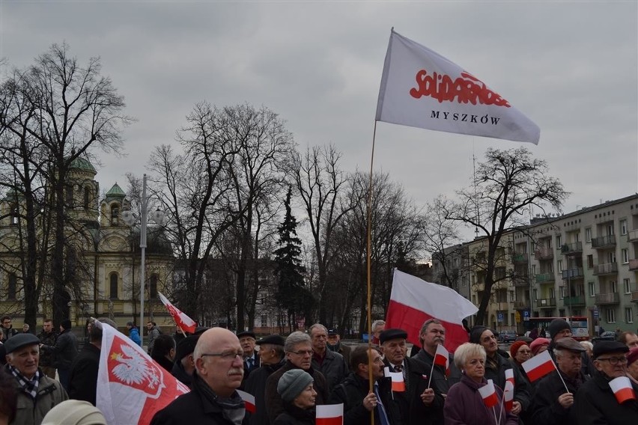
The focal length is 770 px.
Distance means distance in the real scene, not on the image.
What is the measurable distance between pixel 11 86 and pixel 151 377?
2956 cm

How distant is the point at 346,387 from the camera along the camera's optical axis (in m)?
7.05

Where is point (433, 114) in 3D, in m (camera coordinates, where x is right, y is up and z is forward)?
(1.29, 1.11, 8.73)

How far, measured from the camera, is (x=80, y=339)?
4309cm

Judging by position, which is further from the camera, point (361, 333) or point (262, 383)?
point (361, 333)

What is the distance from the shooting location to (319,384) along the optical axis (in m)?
7.04

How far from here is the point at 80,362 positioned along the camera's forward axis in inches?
313

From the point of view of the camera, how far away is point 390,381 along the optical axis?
7.22 meters

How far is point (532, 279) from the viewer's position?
7638 centimetres

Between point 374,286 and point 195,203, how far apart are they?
15.1m

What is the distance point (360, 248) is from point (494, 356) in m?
43.6

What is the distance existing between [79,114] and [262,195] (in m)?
11.9

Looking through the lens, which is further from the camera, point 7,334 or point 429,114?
point 7,334

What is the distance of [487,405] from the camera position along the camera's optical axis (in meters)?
6.75

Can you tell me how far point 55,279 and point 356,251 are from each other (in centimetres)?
2494

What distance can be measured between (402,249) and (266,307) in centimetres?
1389

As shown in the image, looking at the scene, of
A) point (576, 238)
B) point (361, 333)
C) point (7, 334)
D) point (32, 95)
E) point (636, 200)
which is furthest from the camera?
point (576, 238)

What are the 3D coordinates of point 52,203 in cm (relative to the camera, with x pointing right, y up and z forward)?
(-1167, 41, 3369)

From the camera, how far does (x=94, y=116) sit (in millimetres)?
36125

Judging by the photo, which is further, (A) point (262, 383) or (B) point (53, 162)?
(B) point (53, 162)

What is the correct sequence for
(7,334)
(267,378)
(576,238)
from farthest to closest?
(576,238)
(7,334)
(267,378)

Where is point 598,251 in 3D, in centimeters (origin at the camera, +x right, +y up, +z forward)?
(2635, -363, 7262)

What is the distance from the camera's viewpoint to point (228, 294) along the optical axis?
53.1 metres
